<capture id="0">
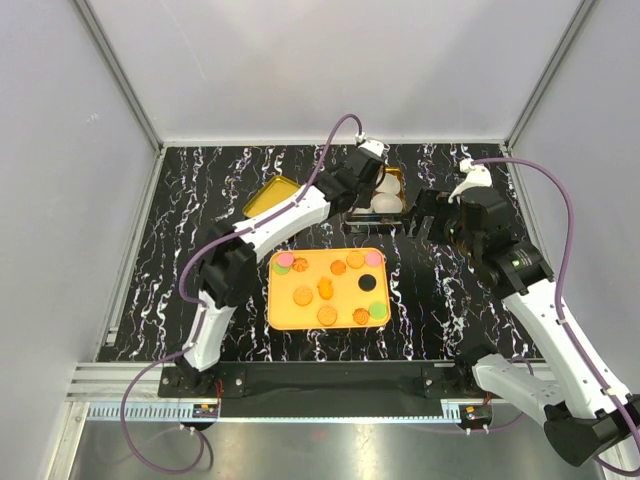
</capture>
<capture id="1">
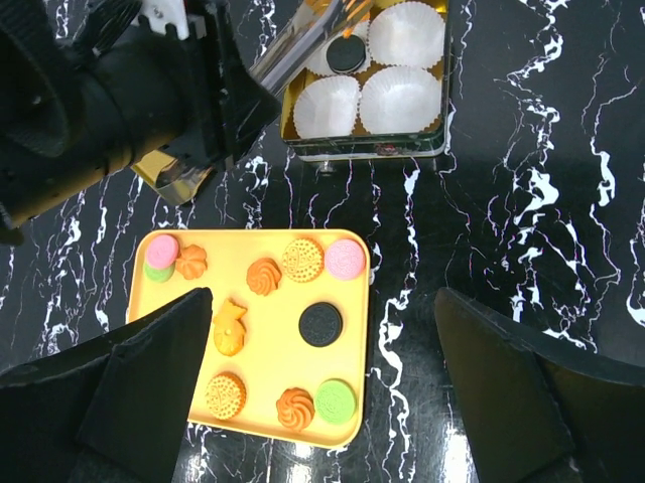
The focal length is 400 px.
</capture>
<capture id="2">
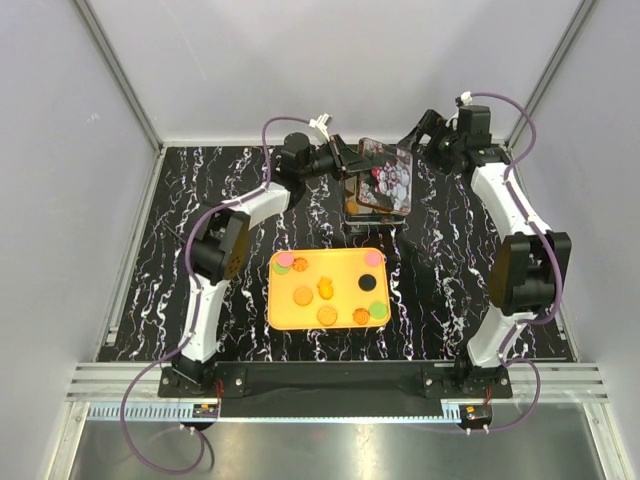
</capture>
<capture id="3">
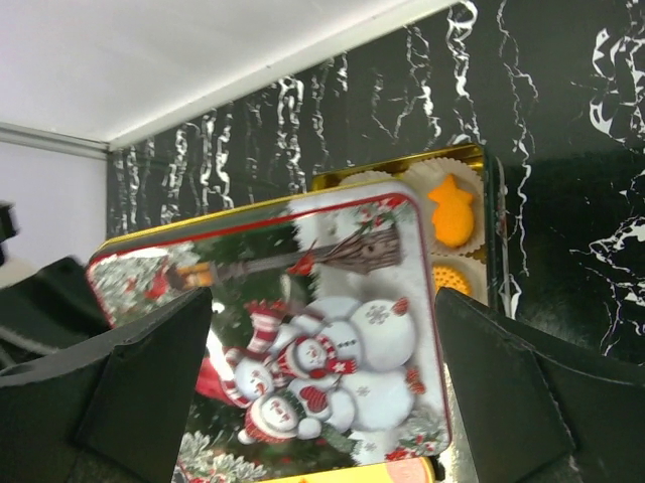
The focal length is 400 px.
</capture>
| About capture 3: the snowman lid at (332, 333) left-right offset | 0.5 cm right |
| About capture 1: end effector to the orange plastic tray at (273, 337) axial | 12.3 cm |
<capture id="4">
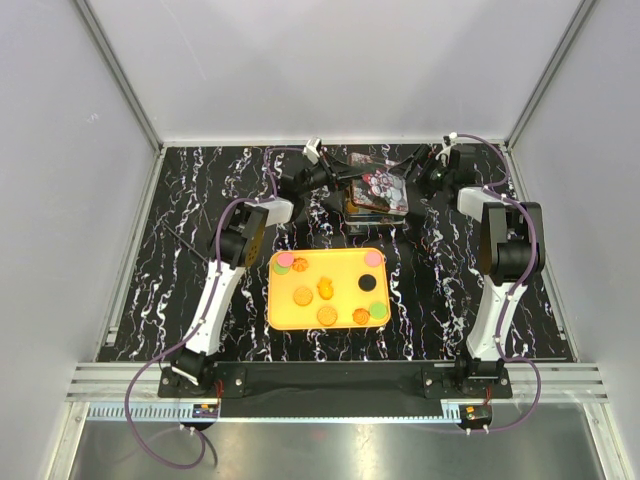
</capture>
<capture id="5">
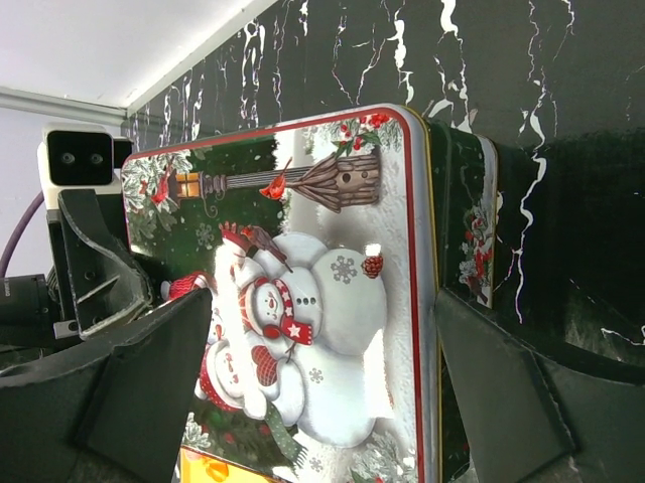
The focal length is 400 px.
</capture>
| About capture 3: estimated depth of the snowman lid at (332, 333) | 20.1 cm |
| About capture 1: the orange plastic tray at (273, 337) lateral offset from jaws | 5.6 cm left |
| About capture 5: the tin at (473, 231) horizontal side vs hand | right |
